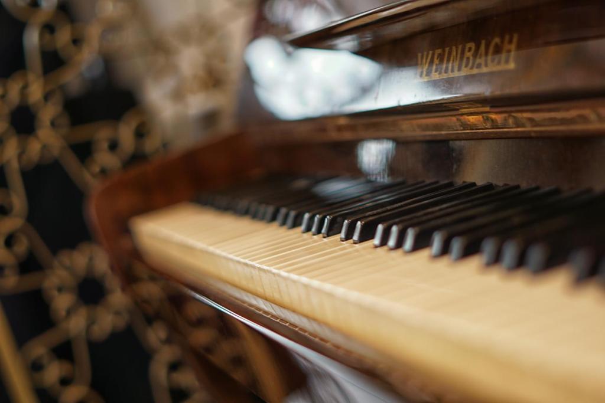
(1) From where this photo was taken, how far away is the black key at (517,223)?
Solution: ~0.469 metres
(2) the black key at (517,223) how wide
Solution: ~0.008 metres
